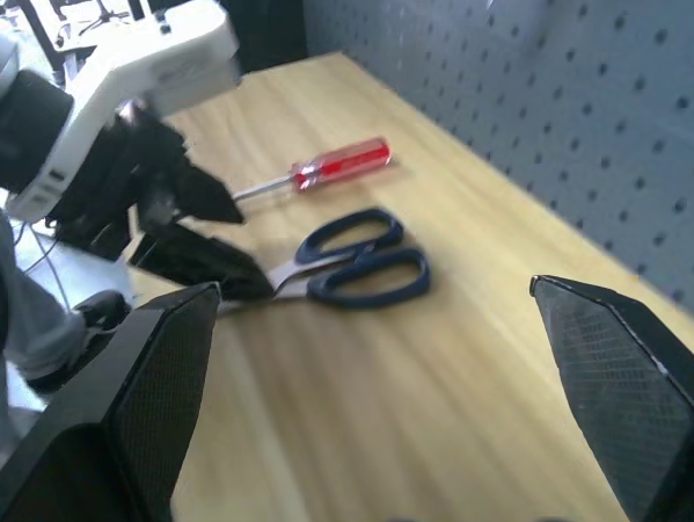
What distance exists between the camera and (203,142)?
0.426 m

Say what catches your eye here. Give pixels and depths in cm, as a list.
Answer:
- scissors [353, 262]: 29.4 cm

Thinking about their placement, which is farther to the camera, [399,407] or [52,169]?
[399,407]

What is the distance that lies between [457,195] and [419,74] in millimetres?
143

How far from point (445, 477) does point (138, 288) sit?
0.217 meters

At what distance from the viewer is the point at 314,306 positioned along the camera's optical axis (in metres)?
0.277

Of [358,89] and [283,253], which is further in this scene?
[358,89]

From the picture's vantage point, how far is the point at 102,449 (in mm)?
60

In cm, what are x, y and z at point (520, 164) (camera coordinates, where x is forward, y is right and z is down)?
(34.0, 12.9, -7.2)

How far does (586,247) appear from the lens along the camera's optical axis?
303mm

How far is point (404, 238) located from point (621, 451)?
248 mm

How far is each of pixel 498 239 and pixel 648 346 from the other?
0.250m

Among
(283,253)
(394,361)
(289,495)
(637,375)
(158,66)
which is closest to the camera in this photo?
(637,375)

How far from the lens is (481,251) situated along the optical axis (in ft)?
0.997

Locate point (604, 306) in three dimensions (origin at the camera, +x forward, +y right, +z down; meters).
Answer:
(0.079, 0.044, 0.008)

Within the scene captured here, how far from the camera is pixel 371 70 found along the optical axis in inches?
19.75

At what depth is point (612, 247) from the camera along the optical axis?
11.50 inches

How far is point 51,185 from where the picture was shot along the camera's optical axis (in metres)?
0.166
